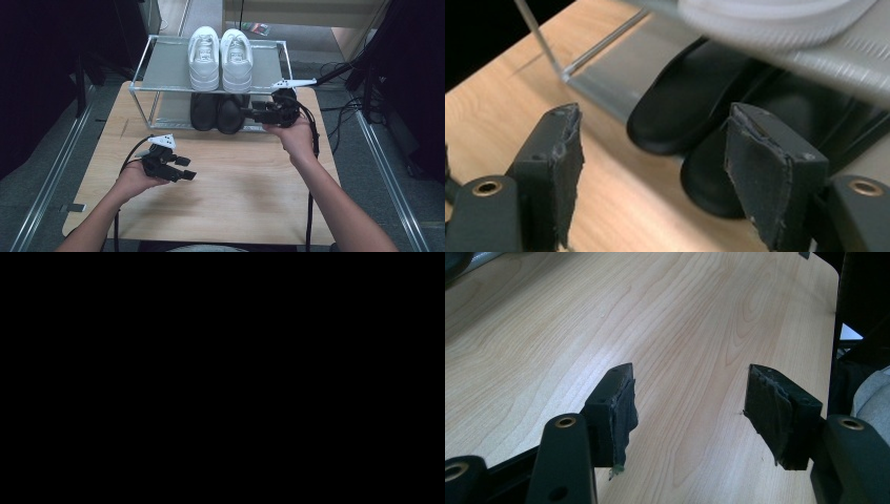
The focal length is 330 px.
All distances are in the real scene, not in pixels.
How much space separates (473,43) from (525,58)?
1.497ft

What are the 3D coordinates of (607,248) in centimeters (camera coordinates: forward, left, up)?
(31.2, 5.7, -11.5)

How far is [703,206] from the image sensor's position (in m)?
0.289

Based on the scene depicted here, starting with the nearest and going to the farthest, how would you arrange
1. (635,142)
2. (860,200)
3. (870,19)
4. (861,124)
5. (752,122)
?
(860,200)
(752,122)
(870,19)
(861,124)
(635,142)

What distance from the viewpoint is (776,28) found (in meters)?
0.150

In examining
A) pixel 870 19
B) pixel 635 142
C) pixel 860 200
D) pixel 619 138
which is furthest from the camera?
pixel 619 138

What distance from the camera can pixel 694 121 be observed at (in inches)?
13.35

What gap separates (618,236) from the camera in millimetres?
318

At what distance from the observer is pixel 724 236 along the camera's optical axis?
304mm

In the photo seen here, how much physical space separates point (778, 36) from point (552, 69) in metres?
0.408

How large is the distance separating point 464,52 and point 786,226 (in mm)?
985

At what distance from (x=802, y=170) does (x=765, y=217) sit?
1.7 centimetres

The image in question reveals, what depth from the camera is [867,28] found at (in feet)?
0.511

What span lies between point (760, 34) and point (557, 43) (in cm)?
44.6

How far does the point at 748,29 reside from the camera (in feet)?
0.511

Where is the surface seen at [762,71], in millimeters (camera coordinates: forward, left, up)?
(350, -95, 56)

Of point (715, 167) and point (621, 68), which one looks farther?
point (621, 68)

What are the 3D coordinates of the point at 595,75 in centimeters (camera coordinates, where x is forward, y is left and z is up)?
(45.4, 10.1, 7.0)

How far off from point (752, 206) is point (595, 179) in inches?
11.45

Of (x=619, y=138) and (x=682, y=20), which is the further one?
(x=619, y=138)

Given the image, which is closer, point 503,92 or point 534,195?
point 534,195

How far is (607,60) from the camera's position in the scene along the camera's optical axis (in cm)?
46.9

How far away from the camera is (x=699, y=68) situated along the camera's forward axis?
15.19 inches
